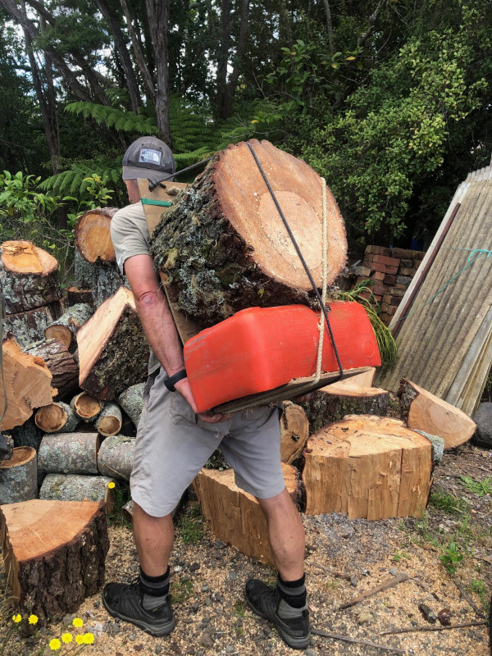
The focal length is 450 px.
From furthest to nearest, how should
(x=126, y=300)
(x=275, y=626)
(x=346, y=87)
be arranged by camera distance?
(x=346, y=87), (x=126, y=300), (x=275, y=626)

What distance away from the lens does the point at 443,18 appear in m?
4.36

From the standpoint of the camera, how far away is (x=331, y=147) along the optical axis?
497cm

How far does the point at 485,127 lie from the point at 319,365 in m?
4.67

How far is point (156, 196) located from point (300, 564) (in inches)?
60.0

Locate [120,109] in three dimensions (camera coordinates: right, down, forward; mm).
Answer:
(-2118, -3677, 7594)

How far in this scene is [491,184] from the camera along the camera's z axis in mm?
3961

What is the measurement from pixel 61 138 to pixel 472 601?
10.6 meters

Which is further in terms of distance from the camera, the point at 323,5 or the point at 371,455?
the point at 323,5

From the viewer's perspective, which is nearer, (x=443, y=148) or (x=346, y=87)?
(x=443, y=148)

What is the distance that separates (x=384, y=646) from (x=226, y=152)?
1.90m

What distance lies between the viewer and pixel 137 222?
5.33 ft

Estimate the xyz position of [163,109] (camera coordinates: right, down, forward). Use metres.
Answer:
(-1.15, -3.05, 6.30)

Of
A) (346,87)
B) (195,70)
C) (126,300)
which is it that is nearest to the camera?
(126,300)

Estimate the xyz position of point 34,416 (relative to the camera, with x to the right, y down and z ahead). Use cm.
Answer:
(-124, 52, 265)

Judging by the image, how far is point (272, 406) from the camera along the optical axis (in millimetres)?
1710

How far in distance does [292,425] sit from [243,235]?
163 cm

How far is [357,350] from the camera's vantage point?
146cm

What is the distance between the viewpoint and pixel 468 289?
3.82 metres

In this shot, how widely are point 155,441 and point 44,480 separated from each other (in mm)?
1277

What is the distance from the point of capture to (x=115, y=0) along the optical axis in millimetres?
7141

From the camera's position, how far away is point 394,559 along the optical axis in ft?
7.12

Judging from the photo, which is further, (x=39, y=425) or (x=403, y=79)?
(x=403, y=79)
